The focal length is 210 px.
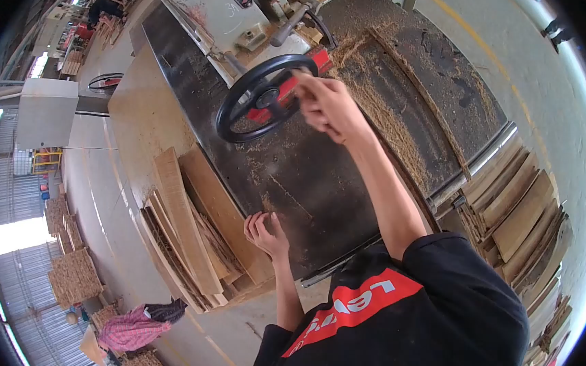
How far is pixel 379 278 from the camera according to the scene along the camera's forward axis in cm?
28.5

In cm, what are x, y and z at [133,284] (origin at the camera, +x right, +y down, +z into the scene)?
(-239.4, 150.0, 220.6)

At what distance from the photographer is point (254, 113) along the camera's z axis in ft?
1.638

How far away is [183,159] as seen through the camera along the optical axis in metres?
0.719

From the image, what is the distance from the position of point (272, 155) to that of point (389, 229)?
38.9cm

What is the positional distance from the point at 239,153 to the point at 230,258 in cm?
34.2

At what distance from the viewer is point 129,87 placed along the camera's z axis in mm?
826

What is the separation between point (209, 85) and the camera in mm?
638

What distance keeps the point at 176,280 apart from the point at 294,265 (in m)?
0.517

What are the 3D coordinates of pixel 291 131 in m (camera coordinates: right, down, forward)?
(-0.004, -0.144, 0.576)

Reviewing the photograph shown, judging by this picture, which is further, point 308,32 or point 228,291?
point 228,291

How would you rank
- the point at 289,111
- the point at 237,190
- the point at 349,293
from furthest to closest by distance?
the point at 237,190
the point at 289,111
the point at 349,293

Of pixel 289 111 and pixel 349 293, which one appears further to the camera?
pixel 289 111

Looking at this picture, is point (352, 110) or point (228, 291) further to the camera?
point (228, 291)

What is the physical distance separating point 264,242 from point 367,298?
13.77 inches

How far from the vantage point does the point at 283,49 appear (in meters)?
0.398

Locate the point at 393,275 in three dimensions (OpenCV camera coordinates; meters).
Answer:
(0.152, 0.137, 0.268)

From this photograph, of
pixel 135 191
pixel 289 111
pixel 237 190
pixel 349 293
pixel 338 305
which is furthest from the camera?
pixel 135 191

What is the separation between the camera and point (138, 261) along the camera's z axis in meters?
2.199

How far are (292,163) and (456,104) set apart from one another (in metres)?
0.513

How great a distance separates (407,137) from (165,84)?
944mm

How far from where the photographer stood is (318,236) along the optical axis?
0.575 m

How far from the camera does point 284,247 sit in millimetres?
554
